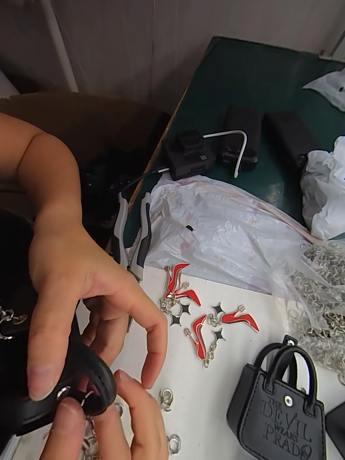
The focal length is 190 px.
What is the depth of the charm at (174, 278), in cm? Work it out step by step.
Edges: (183, 262), (167, 292)
Actual span ≈ 4.6 cm
Apparent span = √((183 - 167)² + (292 - 262)²) = 34 px
Depth = focal length · actual span / apparent span = 190 · 4.6 / 34 = 25.7 cm
